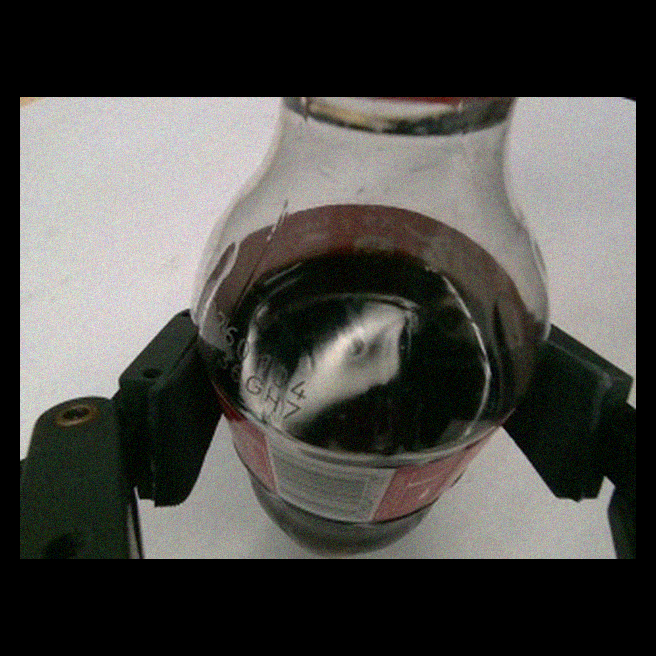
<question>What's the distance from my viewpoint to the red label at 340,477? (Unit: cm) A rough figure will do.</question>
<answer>7 cm from the camera.</answer>
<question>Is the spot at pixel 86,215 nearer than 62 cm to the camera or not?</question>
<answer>Yes.</answer>
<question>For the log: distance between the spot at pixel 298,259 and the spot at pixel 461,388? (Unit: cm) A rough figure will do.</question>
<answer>I get 3 cm.</answer>
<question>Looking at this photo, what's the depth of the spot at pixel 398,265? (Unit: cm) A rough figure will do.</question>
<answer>Approximately 7 cm.</answer>
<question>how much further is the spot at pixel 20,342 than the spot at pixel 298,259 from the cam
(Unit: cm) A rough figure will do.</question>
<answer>14 cm farther.</answer>
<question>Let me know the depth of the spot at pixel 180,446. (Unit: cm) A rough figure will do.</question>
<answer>Looks like 8 cm.</answer>
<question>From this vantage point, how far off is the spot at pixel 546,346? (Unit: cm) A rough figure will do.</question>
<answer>Depth: 8 cm.</answer>
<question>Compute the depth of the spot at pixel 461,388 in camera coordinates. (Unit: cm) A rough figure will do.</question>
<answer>I'd estimate 7 cm.</answer>
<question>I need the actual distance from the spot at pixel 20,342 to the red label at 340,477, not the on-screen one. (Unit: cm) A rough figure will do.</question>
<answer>About 21 cm.</answer>
